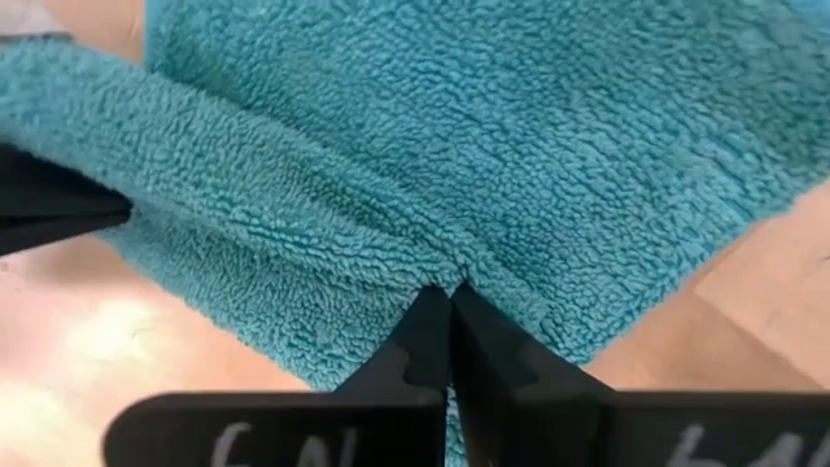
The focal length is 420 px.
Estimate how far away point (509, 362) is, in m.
0.066
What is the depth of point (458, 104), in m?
0.106
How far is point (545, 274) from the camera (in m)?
0.107
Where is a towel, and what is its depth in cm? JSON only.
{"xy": [361, 149], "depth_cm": 11.3}
